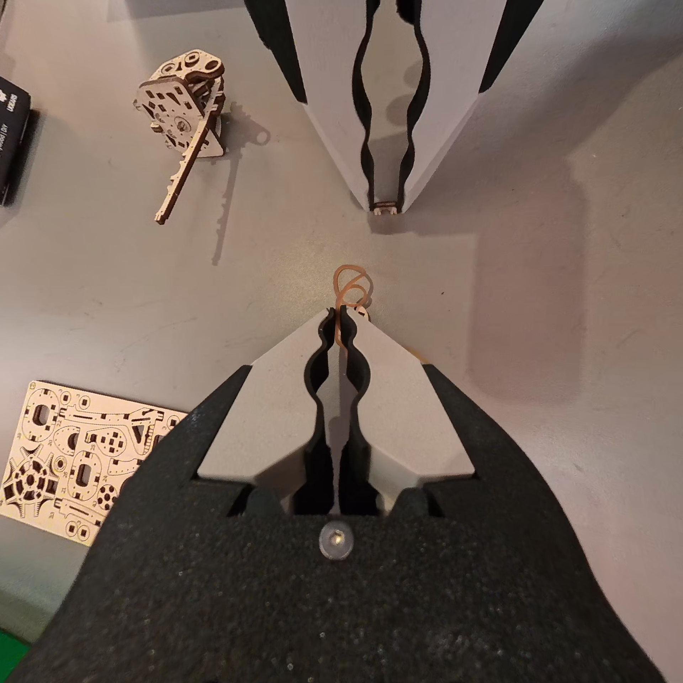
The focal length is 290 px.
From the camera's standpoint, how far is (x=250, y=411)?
0.079 m

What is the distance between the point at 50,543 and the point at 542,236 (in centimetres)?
35.4

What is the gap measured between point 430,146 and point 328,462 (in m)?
0.161

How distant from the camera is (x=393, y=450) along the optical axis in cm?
6.9

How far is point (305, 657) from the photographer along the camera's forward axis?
0.038m

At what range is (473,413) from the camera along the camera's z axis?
79 mm

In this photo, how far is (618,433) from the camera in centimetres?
13.4

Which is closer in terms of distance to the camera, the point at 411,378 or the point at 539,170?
the point at 411,378

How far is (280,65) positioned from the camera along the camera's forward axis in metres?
0.101

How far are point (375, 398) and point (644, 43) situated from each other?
0.243 meters

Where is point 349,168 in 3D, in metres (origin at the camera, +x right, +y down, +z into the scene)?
(0.004, -0.081, 0.134)

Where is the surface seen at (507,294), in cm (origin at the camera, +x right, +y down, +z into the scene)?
(8.8, -2.5, 15.2)

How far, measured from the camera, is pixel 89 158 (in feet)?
0.740

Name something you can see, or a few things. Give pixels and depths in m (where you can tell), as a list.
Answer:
- tan rubber band (351, 284)
- partly built wooden model (185, 122): 0.179 m
- black box (11, 140): 0.227 m
- wooden parts sheet (74, 462): 0.188 m
- grey table (554, 295): 0.147 m

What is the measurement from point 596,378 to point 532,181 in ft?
0.357

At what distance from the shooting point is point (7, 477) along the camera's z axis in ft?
0.647

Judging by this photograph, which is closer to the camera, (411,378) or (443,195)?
(411,378)
